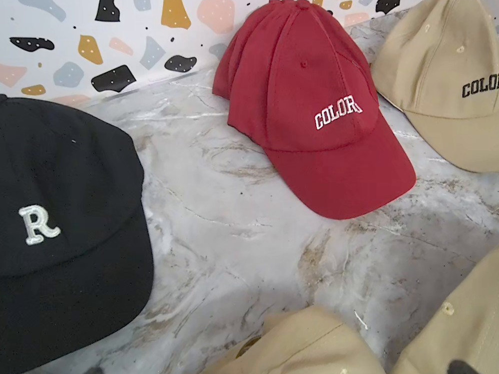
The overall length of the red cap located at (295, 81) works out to 26.2cm.
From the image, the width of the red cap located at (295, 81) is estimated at 16.7cm.
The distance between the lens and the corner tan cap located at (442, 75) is 43.7cm.
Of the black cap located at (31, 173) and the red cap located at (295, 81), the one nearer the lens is the black cap.
